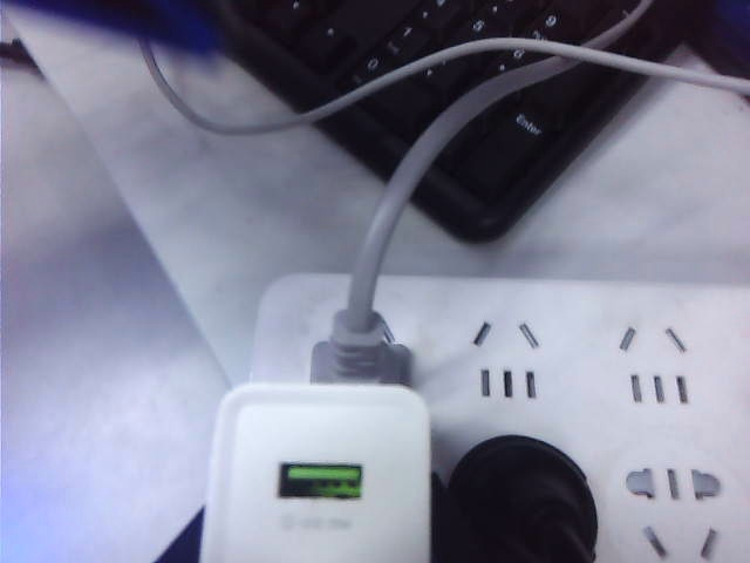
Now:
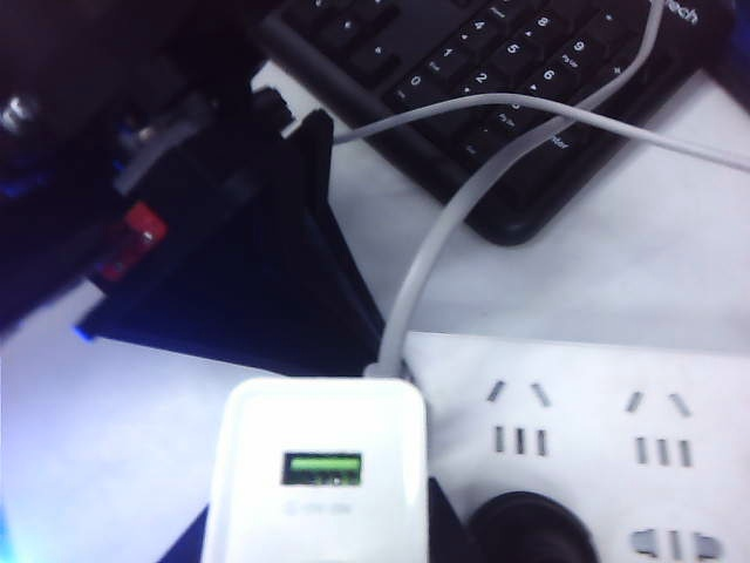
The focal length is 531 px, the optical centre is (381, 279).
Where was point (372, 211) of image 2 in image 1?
[330, 210]
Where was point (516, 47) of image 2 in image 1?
[482, 24]
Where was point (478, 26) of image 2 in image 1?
[439, 2]
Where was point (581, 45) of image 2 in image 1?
[554, 19]
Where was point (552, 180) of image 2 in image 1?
[525, 169]
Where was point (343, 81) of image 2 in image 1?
[294, 66]
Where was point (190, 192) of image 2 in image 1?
moved
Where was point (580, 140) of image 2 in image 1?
[554, 124]
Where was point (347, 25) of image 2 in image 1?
[295, 5]
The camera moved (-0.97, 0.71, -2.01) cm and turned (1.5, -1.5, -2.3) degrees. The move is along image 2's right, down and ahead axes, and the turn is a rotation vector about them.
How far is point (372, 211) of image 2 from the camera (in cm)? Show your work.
In image 1: (330, 210)
Lens distortion: small
Corrected for the turn = (330, 210) rotated by (-1.5, 1.5, 2.3) degrees = (347, 223)
Parallax in x = 347 - 372 = -25 px
Pixels from centre = 347 - 381 = -34 px
Depth = (focal length · move right - pixels from centre · move ahead) / parallax = (531 · (-0.97) - (-34) · (-2.01)) / (-25) = (-515.07 - 68.34) / (-25) = -583.41 / (-25) = 23.3 cm
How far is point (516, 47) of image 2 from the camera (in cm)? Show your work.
In image 1: (482, 24)
Lens distortion: small
Corrected for the turn = (482, 24) rotated by (-1.5, 1.5, 2.3) degrees = (505, 44)
Parallax in x = 505 - 516 = -11 px
Pixels from centre = 505 - 381 = 124 px
Depth = (focal length · move right - pixels from centre · move ahead) / parallax = (531 · (-0.97) - 124 · (-2.01)) / (-11) = (-515.07 - (-249.24)) / (-11) = -265.83 / (-11) = 24.2 cm
